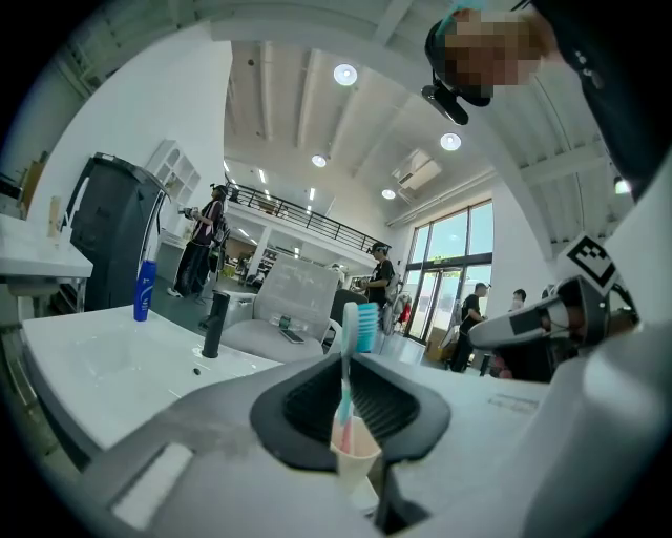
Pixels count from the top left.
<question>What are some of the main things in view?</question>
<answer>Toothbrush, sink, faucet, office chair, blue tube, suitcase, people</answer>
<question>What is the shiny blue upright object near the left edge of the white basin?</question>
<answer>It is a blue tube or bottle with a blue cap.</answer>
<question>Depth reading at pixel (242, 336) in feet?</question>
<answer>1.9 ft</answer>
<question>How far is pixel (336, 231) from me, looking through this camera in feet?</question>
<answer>20.2 ft</answer>
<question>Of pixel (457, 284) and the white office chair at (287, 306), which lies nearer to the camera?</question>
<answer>The white office chair at (287, 306)</answer>
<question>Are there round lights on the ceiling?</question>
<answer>Yes, several.</answer>
